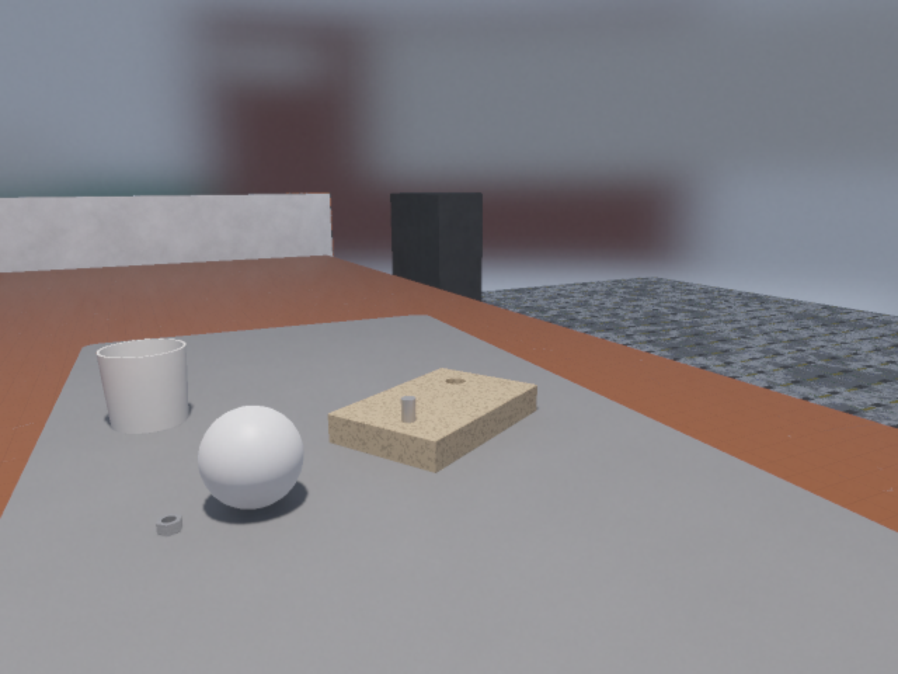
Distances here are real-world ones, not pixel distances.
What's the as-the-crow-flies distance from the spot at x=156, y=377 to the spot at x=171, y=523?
13.8 cm
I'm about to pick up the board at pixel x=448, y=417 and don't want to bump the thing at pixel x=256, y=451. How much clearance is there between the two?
5.0 cm
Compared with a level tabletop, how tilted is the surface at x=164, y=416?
86 degrees
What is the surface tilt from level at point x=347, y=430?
90 degrees
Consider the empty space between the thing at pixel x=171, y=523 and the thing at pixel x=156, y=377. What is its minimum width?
12.6 cm
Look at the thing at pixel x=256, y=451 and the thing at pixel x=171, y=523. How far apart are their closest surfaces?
1.5 cm
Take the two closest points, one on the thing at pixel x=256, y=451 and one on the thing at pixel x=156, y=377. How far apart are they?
10.4 cm
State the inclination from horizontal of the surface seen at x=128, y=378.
87 degrees
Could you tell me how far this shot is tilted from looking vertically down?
77 degrees
